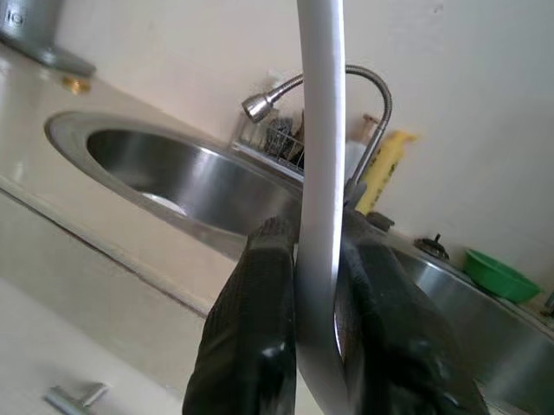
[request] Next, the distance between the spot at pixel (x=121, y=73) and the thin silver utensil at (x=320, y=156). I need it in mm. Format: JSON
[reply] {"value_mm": 960}
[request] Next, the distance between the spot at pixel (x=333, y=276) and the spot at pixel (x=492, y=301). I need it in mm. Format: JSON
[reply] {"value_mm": 678}
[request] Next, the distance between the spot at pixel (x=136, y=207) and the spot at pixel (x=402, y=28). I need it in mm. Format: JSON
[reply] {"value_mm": 650}
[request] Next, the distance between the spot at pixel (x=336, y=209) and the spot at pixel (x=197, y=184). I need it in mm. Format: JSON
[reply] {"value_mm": 661}
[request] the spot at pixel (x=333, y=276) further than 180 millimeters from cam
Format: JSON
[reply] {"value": false}
